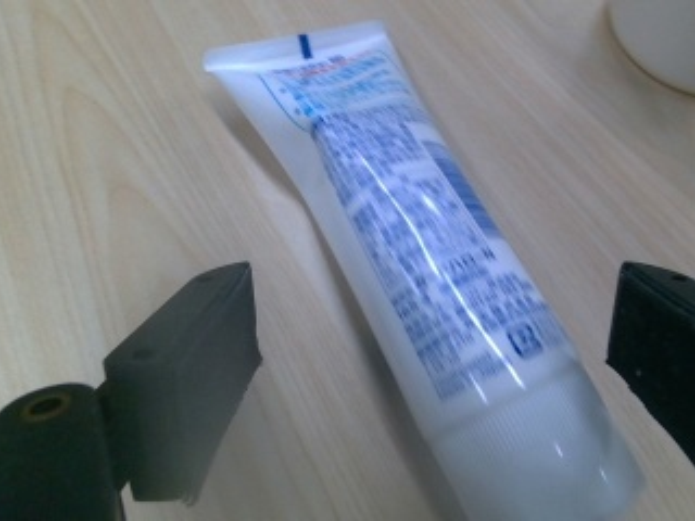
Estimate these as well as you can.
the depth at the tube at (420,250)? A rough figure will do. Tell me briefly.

Approximately 100 mm.

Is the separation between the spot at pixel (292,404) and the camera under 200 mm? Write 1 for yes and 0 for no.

1

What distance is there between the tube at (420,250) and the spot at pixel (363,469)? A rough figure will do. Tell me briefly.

approx 61 mm

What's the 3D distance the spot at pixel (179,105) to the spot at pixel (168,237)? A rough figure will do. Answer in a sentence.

It's about 49 mm.

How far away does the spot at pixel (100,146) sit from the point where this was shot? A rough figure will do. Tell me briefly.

Close to 160 mm.

